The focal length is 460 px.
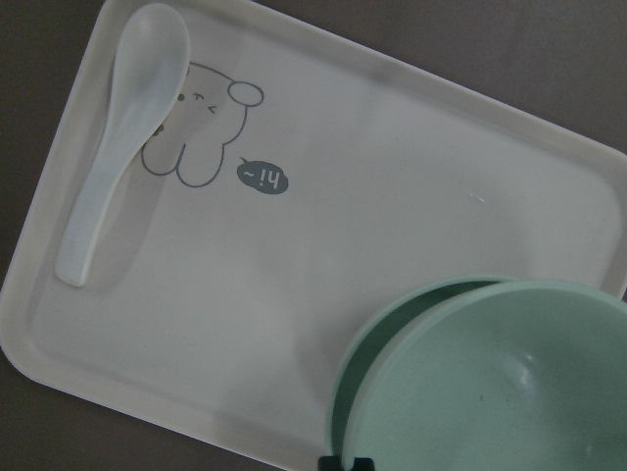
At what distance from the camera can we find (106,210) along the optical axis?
229mm

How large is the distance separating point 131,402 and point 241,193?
12.8cm

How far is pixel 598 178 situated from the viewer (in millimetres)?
252

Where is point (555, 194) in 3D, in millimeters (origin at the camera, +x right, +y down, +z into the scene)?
(134, -24, 252)

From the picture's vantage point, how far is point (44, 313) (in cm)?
24.5

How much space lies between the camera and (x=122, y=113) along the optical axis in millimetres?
229

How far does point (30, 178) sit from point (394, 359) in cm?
20.9

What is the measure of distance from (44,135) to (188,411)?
6.58 inches

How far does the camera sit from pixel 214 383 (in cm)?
25.1

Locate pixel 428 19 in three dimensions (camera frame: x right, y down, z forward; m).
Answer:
(0.062, -0.118, 0.245)

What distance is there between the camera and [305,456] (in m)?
0.255

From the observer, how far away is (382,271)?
251mm

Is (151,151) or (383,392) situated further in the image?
(151,151)

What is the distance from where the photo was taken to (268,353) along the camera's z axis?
0.825ft

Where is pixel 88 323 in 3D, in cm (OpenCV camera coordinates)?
(-12.2, 4.6, 24.6)

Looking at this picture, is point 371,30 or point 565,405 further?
point 371,30

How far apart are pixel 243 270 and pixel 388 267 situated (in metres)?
0.079

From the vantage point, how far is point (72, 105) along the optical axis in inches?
9.14

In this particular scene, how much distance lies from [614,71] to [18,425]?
1.254 ft

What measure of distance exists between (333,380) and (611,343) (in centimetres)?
13.5
